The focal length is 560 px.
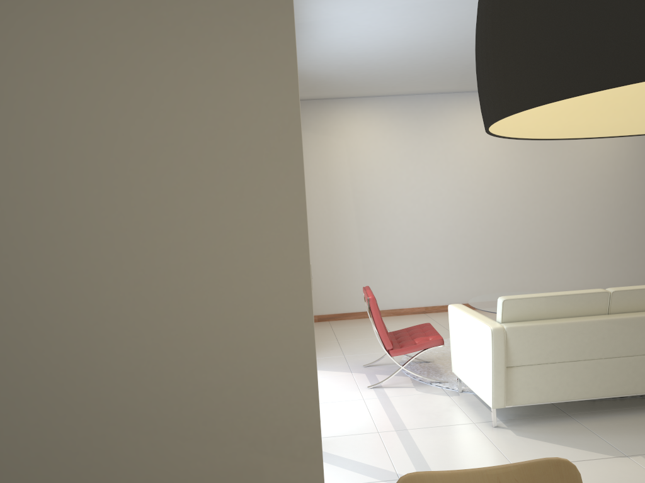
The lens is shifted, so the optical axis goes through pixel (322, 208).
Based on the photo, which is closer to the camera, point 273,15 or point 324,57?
point 273,15

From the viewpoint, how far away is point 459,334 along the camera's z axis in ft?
14.6

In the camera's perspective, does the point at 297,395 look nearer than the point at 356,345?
Yes

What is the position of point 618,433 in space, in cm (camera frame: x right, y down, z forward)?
(196, 149, 369)

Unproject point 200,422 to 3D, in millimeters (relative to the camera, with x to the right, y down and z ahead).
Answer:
(-461, 812, 2110)

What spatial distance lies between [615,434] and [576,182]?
17.4ft

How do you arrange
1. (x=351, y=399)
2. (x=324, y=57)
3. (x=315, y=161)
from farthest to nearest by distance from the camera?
(x=315, y=161)
(x=324, y=57)
(x=351, y=399)

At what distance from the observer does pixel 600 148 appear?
8.32 m

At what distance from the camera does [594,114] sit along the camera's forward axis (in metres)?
0.93

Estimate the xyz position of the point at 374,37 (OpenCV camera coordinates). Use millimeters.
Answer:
(489, -1613, 5244)

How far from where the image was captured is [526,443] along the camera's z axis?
143 inches

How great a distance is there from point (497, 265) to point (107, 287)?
22.9 ft

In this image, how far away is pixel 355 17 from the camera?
15.3 feet

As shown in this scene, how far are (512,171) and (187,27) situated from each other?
22.8 feet

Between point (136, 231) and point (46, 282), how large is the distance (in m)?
0.38

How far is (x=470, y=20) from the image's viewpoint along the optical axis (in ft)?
16.2

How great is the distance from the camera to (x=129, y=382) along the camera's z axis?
2.09 metres

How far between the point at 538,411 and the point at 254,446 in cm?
283

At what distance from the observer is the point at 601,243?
8.31 metres

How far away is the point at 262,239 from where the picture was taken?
2.13 meters

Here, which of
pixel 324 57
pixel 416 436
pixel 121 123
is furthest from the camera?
pixel 324 57

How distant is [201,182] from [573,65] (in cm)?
175

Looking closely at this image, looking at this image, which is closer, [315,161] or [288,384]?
[288,384]
